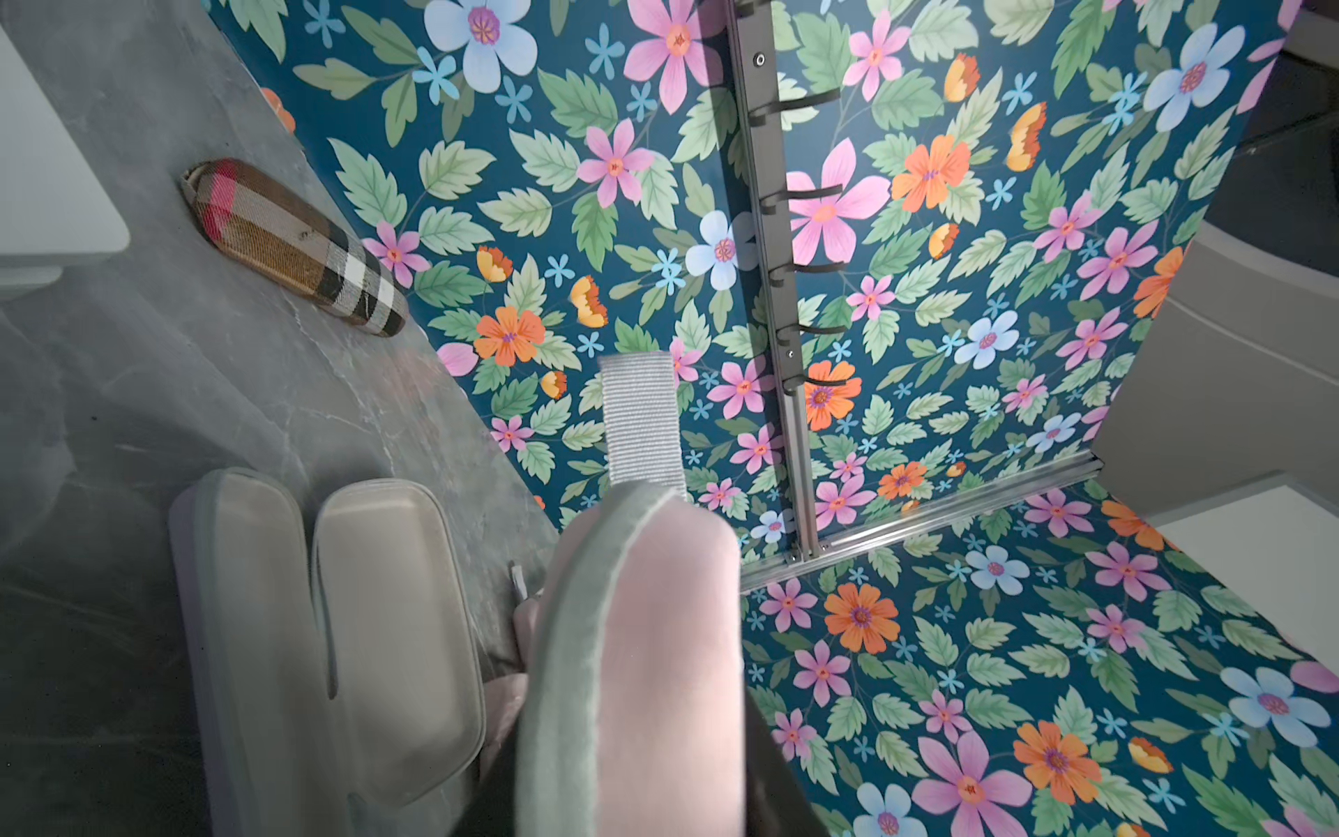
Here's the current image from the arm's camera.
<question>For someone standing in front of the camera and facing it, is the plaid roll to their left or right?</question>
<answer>Right.</answer>
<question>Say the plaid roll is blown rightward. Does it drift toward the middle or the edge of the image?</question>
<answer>The middle.</answer>
